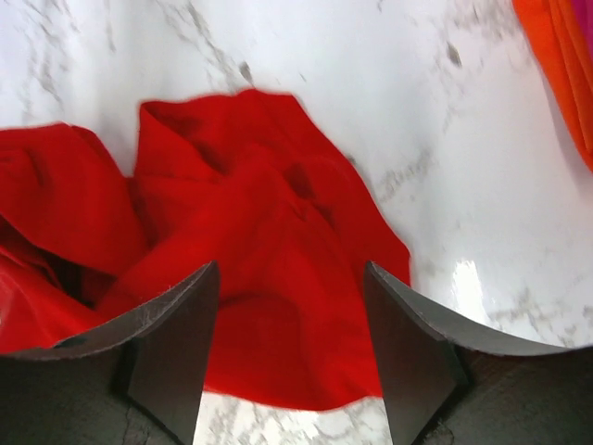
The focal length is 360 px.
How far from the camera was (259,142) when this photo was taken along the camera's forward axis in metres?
0.228

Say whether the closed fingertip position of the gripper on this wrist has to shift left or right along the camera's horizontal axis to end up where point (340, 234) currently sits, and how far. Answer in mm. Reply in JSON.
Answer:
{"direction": "right", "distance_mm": 28}

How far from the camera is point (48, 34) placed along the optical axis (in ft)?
0.994

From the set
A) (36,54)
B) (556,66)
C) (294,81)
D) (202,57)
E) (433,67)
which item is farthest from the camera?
(36,54)

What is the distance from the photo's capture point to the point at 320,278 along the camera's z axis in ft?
0.667

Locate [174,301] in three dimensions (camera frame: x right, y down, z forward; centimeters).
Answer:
(-3.4, 2.2, 10.2)

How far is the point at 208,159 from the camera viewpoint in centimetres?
23.5

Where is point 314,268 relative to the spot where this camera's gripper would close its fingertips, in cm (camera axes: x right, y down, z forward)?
(1.3, 0.4, 5.5)

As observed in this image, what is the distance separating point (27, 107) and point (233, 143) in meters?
0.214

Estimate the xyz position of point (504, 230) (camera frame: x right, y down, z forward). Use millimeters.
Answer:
(111, 4, 191)

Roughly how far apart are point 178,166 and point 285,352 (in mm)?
137

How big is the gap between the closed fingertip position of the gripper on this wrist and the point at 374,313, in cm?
3.8

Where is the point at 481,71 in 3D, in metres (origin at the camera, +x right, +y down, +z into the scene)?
(0.102, -0.083, 0.196)

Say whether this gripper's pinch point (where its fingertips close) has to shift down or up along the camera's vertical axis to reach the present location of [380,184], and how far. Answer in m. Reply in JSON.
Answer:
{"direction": "up", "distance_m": 0.043}

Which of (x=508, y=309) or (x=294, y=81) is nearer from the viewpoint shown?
(x=508, y=309)

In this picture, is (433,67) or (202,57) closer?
(433,67)

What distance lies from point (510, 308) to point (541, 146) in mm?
86

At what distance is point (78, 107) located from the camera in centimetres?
29.1

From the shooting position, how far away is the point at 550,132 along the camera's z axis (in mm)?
185

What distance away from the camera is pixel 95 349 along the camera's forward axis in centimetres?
6.7

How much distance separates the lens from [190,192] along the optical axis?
234 mm

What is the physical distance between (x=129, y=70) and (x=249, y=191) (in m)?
0.160

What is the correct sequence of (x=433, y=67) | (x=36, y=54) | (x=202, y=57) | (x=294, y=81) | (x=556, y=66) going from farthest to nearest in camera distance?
(x=36, y=54)
(x=202, y=57)
(x=294, y=81)
(x=433, y=67)
(x=556, y=66)

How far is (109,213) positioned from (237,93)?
0.371ft

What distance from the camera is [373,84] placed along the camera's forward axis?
21.5 centimetres

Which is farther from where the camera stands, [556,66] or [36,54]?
[36,54]

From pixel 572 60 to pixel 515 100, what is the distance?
2.8cm
